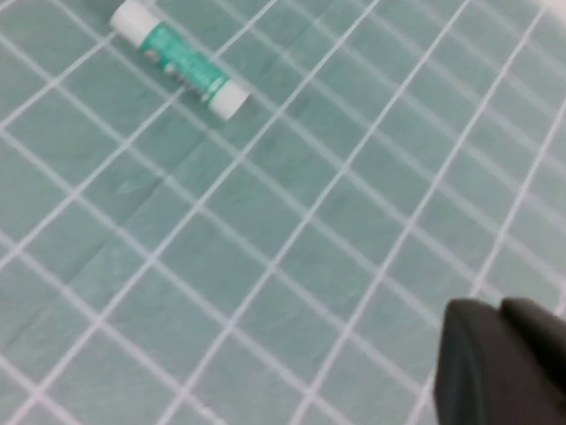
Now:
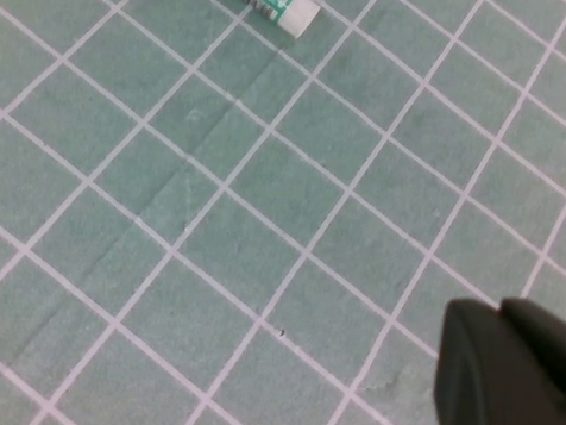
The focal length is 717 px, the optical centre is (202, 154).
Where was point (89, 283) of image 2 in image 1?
[14, 352]
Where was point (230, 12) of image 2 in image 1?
[164, 92]
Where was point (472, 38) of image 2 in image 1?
[390, 128]
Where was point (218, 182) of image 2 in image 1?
[146, 254]
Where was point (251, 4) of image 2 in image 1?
[184, 86]
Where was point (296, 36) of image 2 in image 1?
[226, 119]
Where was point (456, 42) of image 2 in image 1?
[374, 131]
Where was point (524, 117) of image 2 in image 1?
[436, 203]
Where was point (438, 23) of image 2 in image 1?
[358, 112]
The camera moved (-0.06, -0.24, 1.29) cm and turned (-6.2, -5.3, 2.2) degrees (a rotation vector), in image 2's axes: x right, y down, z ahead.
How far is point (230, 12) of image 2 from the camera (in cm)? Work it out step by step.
Same point in image 1: (164, 92)
Lens distortion: small
Corrected for the turn = (164, 92) rotated by (6.2, 5.3, -2.2) degrees = (226, 13)
Shift in x = 226 - 230 = -4 px, too small to triangulate
Estimated depth ≈ 37.8 cm
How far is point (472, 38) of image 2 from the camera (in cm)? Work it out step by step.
Same point in image 1: (390, 128)
Lens distortion: small
Corrected for the turn = (390, 128) rotated by (6.2, 5.3, -2.2) degrees = (463, 39)
Shift in x = 463 - 472 = -9 px, too small to triangulate
Estimated depth ≈ 41.6 cm
